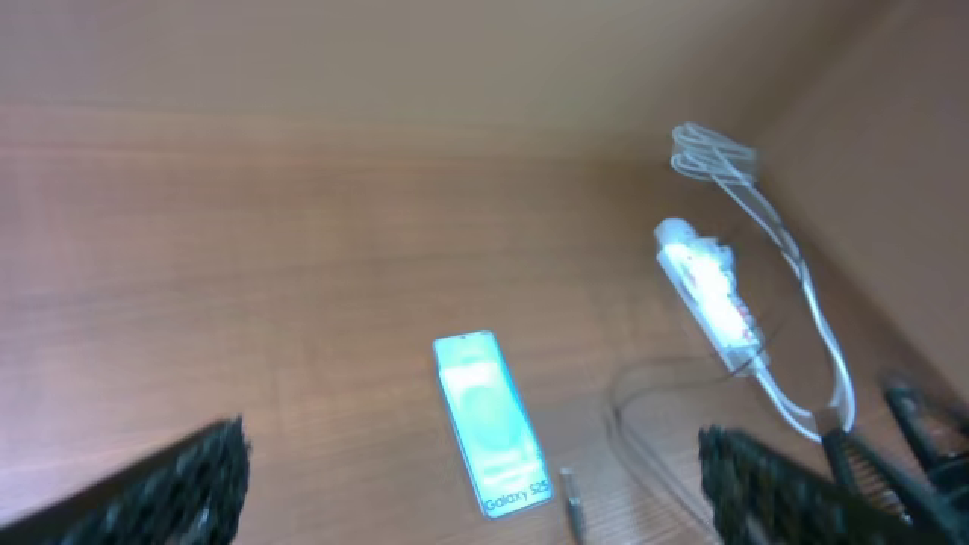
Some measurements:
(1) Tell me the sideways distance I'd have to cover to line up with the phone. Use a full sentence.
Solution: With respect to the gripper tips, the lateral displacement of the phone is 0.4 centimeters right.
